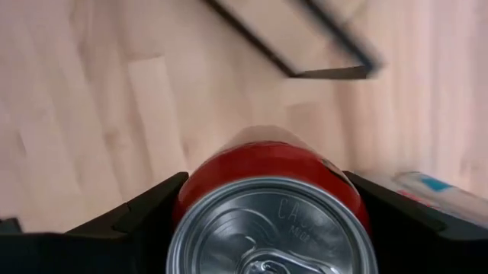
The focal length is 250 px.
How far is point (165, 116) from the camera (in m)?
0.307
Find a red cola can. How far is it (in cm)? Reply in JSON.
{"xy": [270, 215], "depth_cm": 7.1}
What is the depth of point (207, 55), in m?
0.299
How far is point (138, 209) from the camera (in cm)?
7.1
